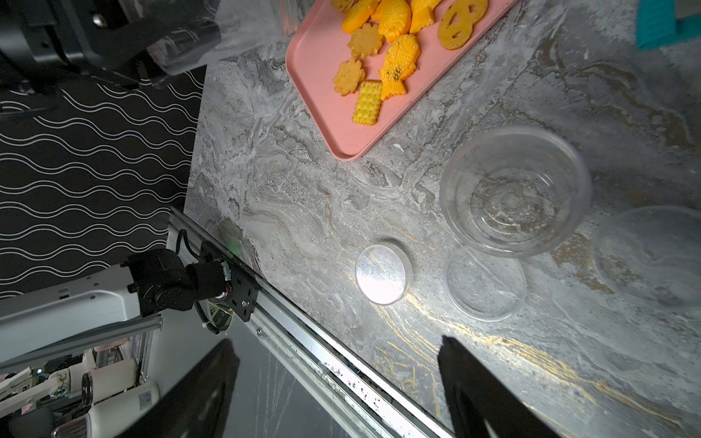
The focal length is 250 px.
If the hand keeps moving straight where it points, how far until the fingertips are level with the pink tray @ (317, 50), in millimeters?
Roughly 353 millimetres.

Teleop question: on the wrist feed, do I drive up or down to aim at the pink tray @ (317, 50)?
Up.

need to line the fingers up with the pink tray @ (317, 50), which way, left or right?
Left.

